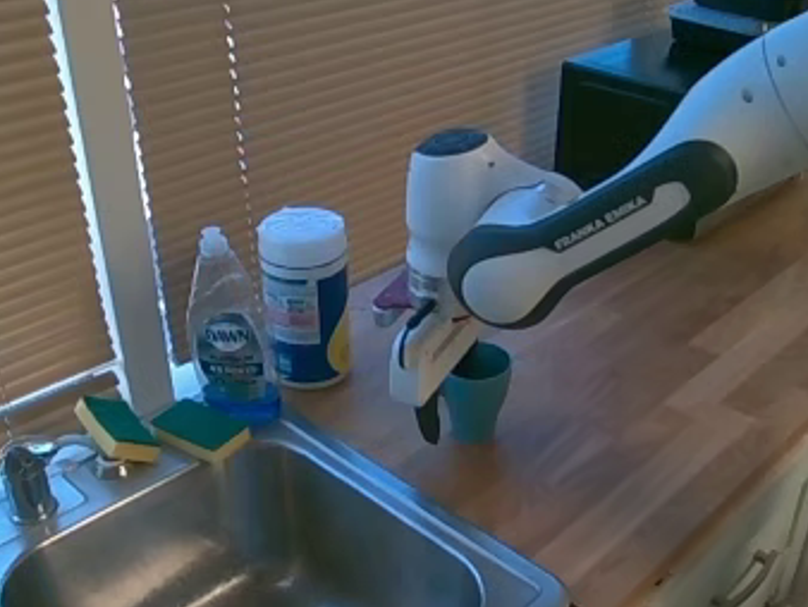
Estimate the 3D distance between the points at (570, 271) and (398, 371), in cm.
23.3
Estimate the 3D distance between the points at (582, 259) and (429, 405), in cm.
29.3
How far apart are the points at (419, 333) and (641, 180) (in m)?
0.288
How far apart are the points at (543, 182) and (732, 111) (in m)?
0.198
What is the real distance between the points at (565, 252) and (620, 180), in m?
0.073
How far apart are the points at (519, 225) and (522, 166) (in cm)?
10.1
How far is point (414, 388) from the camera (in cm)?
95.8
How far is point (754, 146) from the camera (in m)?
0.729
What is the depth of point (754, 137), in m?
0.726
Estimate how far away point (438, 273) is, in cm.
94.1
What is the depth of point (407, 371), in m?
0.953
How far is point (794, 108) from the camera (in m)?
0.705
